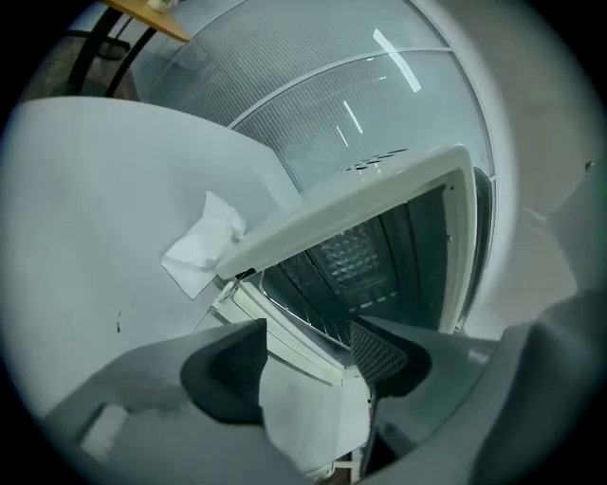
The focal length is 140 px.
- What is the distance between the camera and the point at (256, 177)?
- 369 mm
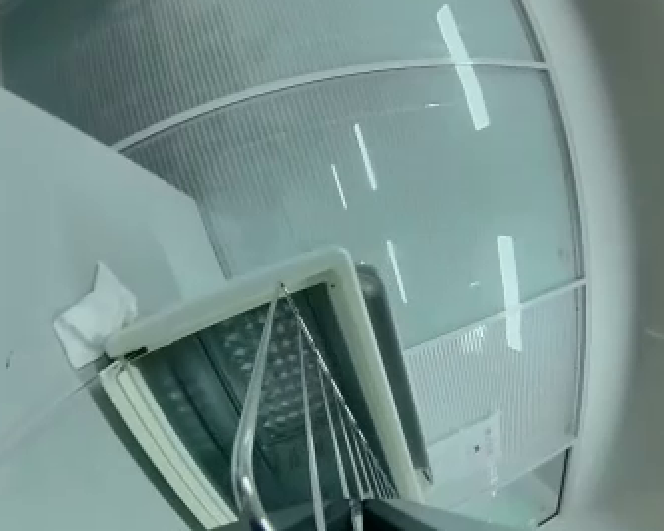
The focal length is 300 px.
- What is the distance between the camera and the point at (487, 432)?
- 1228 mm
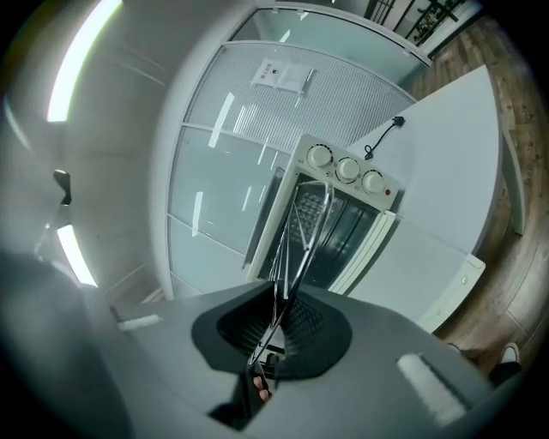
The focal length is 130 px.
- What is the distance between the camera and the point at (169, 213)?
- 1350 mm
